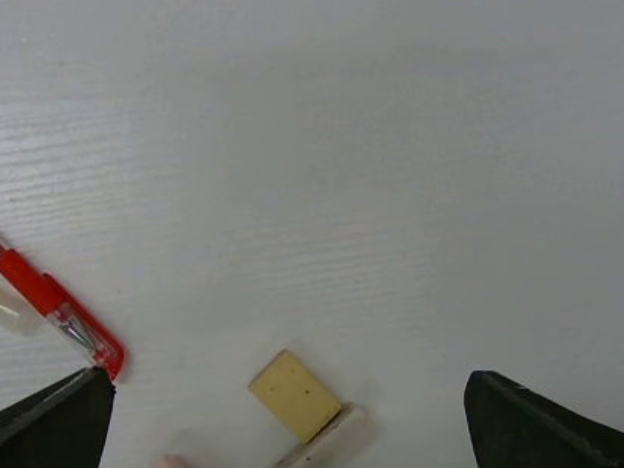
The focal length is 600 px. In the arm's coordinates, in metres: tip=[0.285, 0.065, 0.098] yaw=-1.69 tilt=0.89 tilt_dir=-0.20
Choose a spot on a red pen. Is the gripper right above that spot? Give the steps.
Red pen: pixel (54, 302)
Going straight down, the gripper lands at: (264, 356)
Offset right in the image ≈ -0.082 m
Offset up in the image ≈ 0.022 m
Image right, in the arm's axes = (cos(yaw), sin(yaw)) = (cos(-1.69), sin(-1.69)) = (-0.119, -0.993)
Image up, in the arm's axes = (-sin(yaw), cos(yaw)) = (0.993, -0.119)
Move = offset right × image right + offset up × image up = -0.082 × (-0.119, -0.993) + 0.022 × (0.993, -0.119) = (0.032, 0.079) m
Goal = tip + move = (0.285, 0.065) + (0.032, 0.079) = (0.317, 0.144) m
Distance to move = √(0.032² + 0.079²) = 0.085 m
Lined up (within 0.02 m)? 0.085 ≥ 0.02, so no
